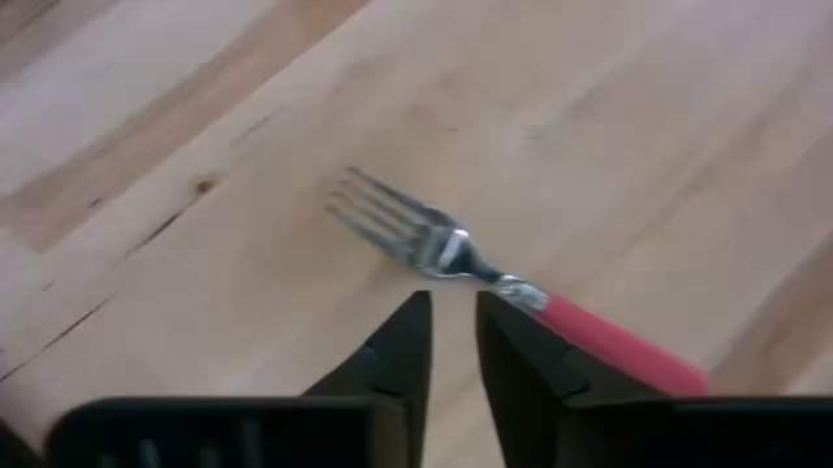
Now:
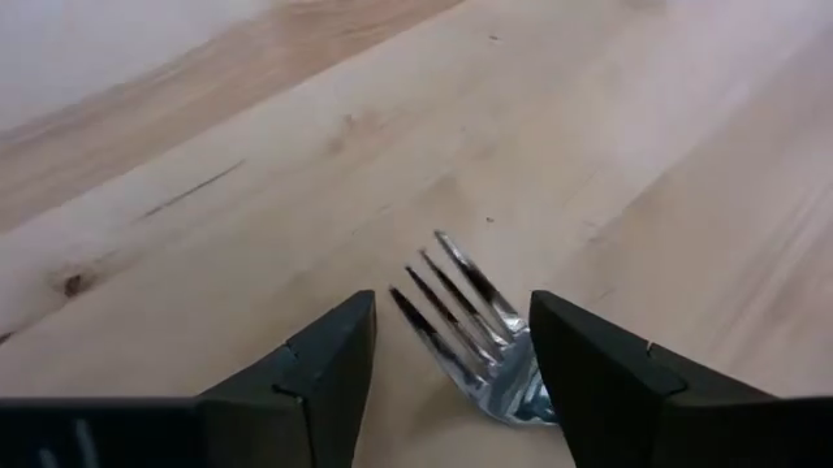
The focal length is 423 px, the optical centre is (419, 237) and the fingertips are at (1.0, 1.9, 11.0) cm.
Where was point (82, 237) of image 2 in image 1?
[200, 160]
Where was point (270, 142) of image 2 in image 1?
[297, 90]
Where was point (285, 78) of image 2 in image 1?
[303, 43]
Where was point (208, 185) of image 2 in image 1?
[263, 123]
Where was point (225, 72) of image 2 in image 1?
[264, 45]
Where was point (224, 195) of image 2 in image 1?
[272, 129]
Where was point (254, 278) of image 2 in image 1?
[294, 179]
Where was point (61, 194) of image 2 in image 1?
[186, 138]
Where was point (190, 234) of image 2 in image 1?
[256, 154]
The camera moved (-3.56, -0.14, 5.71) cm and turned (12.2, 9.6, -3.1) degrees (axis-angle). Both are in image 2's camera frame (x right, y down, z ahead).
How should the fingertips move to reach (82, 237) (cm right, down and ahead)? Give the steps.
Same point in image 1: (200, 160)
Lens distortion: small
Without the rotation = (200, 160) rotated by (-12.2, -9.6, 3.1) degrees = (109, 233)
Parallax in x = 109 − 82 = 27 px
Pixels from centre = 109 − 419 = -310 px
Depth = (focal length × move right − pixels from centre × move ahead) ÷ parallax = (423 × (-3.56) − (-310) × 5.71) ÷ 27 = (-1505.88 − (-1770.1)) ÷ 27 = 264.22 ÷ 27 = 9.8 cm
Right of the camera = (x − centre x) × depth ÷ focal length = (82 − 419) × 9.8 ÷ 423 = -7.8 cm
Down from the camera = (y − centre y) × depth ÷ focal length = (237 − 237) × 9.8 ÷ 423 = 0.0 cm
From the fingertips = (right, down, depth) − fingertips = (-7.8, 0.0, 9.8) − (1.0, 1.9, 11.0) = (-8.8, -1.9, -1.2) cm
If I closed now, would that point be between the fingertips? no
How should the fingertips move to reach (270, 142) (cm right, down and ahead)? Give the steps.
Same point in image 1: (297, 90)
Lens distortion: small
Without the rotation = (297, 90) rotated by (-12.2, -9.6, 3.1) degrees = (230, 171)
Parallax in x = 230 − 270 = -40 px
Pixels from centre = 230 − 419 = -189 px
Depth = (focal length × move right − pixels from centre × move ahead) ÷ parallax = (423 × (-3.56) − (-189) × 5.71) ÷ (-40) = (-1505.88 − (-1079.19)) ÷ (-40) = -426.69 ÷ (-40) = 10.7 cm
Right of the camera = (x − centre x) × depth ÷ focal length = (270 − 419) × 10.7 ÷ 423 = -3.8 cm
Down from the camera = (y − centre y) × depth ÷ focal length = (142 − 237) × 10.7 ÷ 423 = -2.4 cm
From the fingertips = (right, down, depth) − fingertips = (-3.8, -2.4, 10.7) − (1.0, 1.9, 11.0) = (-4.8, -4.3, -0.3) cm
If I closed now, would that point be between the fingertips? no
